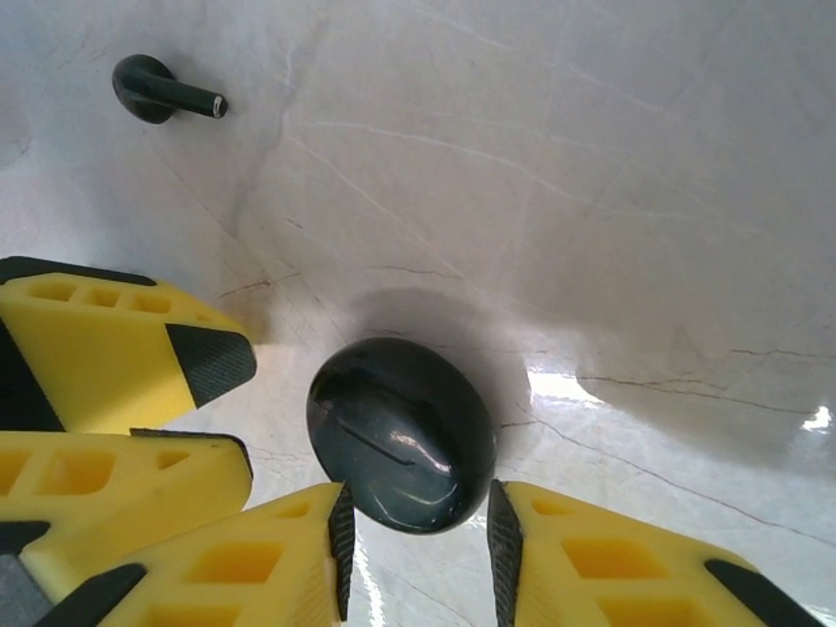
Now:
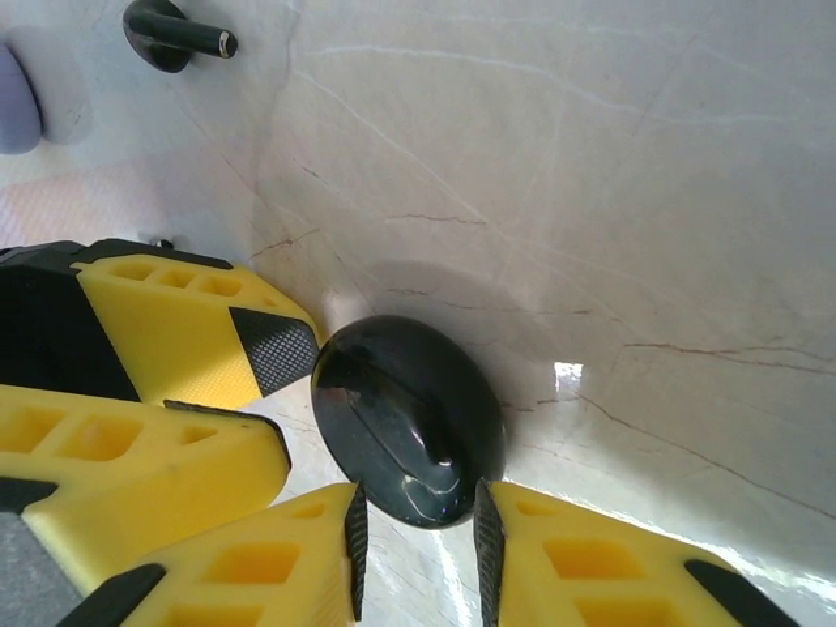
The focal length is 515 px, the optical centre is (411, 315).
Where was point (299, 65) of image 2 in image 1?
[291, 132]
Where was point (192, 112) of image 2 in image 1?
[169, 159]
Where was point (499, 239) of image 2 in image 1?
[472, 291]
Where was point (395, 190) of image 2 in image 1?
[378, 244]
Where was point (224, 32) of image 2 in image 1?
[217, 96]
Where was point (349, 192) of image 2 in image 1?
[333, 243]
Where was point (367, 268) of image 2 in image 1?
[347, 310]
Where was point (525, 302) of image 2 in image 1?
[493, 343]
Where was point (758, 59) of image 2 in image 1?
[673, 176]
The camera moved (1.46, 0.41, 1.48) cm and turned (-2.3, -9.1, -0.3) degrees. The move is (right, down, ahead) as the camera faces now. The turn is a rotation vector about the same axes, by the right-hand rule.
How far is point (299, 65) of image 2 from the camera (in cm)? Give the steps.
Match in image 1: (291, 132)
Lens distortion: small
With the camera's turn undone = (291, 132) rotated by (2.3, 9.1, 0.3) degrees = (375, 113)
Shift in x = 375 − 299 = 76 px
Pixels from centre = 375 − 411 = -36 px
Depth = (focal length × move right − pixels from centre × move ahead) ÷ shift = (515 × 1.46 − (-36) × 1.48) ÷ 76 = (751.9 − (-53.28)) ÷ 76 = 805.18 ÷ 76 = 10.6 cm
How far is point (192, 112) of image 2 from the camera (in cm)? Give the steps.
Match in image 1: (169, 159)
Lens distortion: small
With the camera's turn undone = (169, 159) rotated by (2.3, 9.1, 0.3) degrees = (261, 145)
Shift in x = 261 − 192 = 69 px
Pixels from centre = 261 − 411 = -150 px
Depth = (focal length × move right − pixels from centre × move ahead) ÷ shift = (515 × 1.46 − (-150) × 1.48) ÷ 69 = (751.9 − (-222)) ÷ 69 = 973.9 ÷ 69 = 14.1 cm
